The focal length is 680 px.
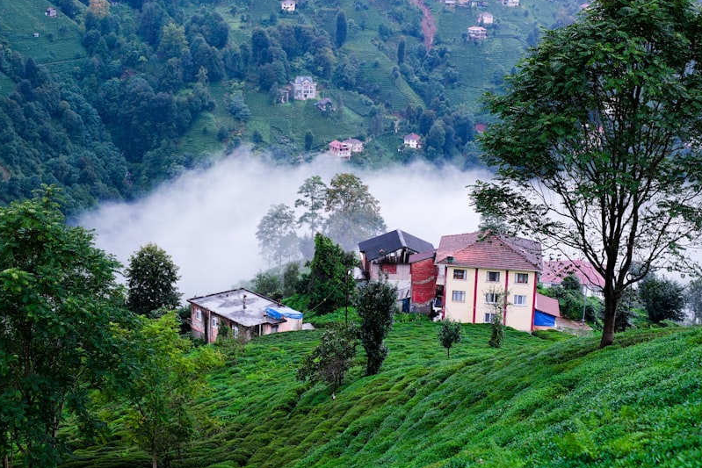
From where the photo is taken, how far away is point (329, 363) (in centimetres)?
3046

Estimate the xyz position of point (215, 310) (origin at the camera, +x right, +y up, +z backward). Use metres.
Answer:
(-11.95, -6.75, -59.34)

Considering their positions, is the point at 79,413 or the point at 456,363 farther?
the point at 456,363

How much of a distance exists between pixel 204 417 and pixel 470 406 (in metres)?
10.7

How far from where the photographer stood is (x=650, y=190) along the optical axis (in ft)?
66.7

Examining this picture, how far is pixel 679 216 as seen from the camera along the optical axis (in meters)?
20.0

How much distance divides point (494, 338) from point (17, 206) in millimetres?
27395

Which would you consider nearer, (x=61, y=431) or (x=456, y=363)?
(x=456, y=363)

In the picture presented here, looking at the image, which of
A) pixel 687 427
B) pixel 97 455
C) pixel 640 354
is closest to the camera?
pixel 687 427

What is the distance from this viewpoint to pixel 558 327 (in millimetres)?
54705

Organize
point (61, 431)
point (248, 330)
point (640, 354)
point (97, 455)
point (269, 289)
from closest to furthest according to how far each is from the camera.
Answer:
point (640, 354), point (97, 455), point (61, 431), point (248, 330), point (269, 289)

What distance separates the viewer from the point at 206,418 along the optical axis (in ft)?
83.8

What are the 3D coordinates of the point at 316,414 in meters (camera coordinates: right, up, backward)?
(-1.47, -7.71, -28.83)

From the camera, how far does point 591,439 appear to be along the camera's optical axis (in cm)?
1083

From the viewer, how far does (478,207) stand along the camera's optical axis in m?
21.9

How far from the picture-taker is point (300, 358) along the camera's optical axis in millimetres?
44693

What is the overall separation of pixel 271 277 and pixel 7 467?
52617 mm

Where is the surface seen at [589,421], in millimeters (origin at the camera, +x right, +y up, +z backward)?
(4401, -3467, -12652)

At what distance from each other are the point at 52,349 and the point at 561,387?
14.5m

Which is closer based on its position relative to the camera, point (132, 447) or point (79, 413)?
point (79, 413)

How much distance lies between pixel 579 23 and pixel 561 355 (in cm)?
1004

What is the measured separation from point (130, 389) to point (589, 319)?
48242 mm

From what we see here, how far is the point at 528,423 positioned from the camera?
48.3ft
